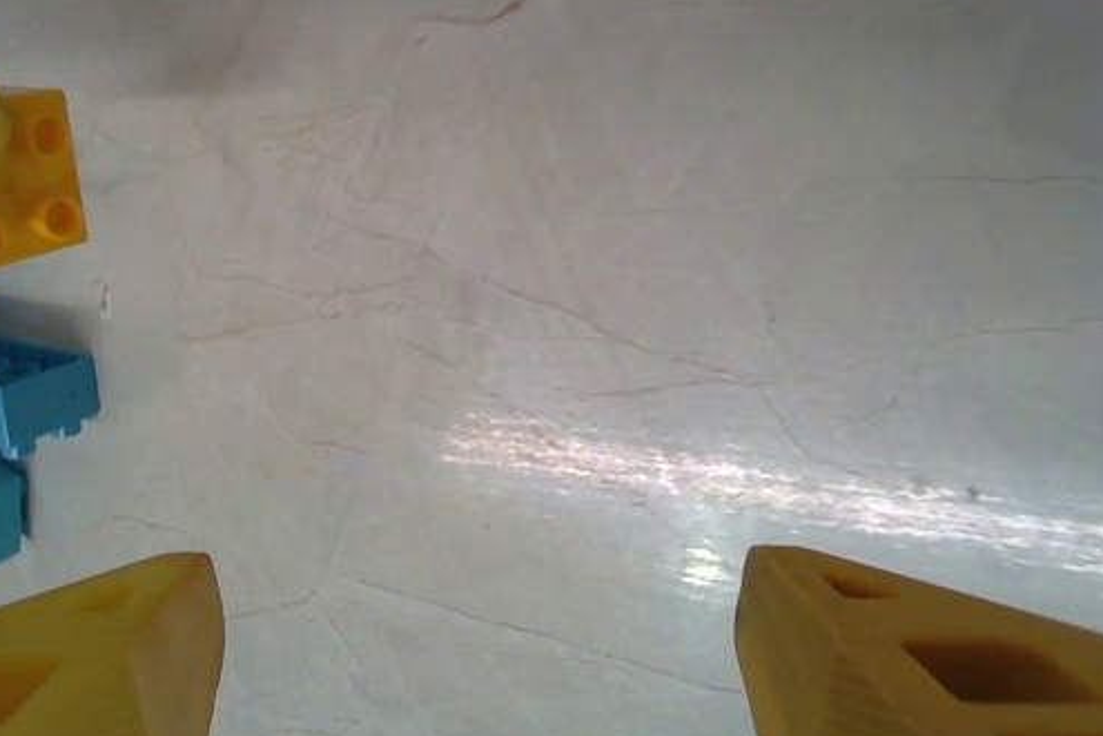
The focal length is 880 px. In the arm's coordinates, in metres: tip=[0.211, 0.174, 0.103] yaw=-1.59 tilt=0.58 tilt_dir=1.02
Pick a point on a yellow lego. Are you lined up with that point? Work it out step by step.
Yellow lego: pixel (30, 215)
Where the gripper would land: (707, 371)
Gap right in the picture ≈ -0.119 m
Gap up in the picture ≈ 0.033 m
Picture right, in the arm's axes = (cos(yaw), sin(yaw)) = (cos(-1.59), sin(-1.59)) = (-0.019, -1.000)
Picture up, in the arm's axes = (-sin(yaw), cos(yaw)) = (1.000, -0.019)
Move = gap right · picture right + gap up · picture up = -0.119 · (-0.019, -1.000) + 0.033 · (1.000, -0.019) = (0.035, 0.118) m
Target = tip + move = (0.211, 0.174) + (0.035, 0.118) = (0.246, 0.292) m
Length of the move = √(0.035² + 0.118²) = 0.123 m
Lined up (within 0.02 m)? 0.123 ≥ 0.02, so no
